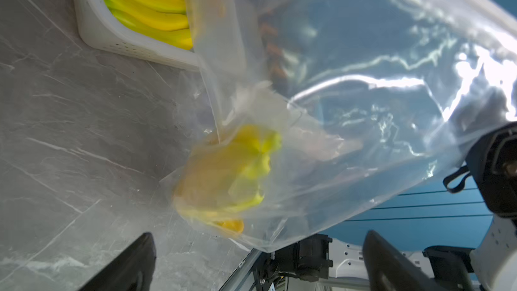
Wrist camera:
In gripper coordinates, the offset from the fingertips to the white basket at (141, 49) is 123 mm to the left, 52 mm up and 167 mm forward.
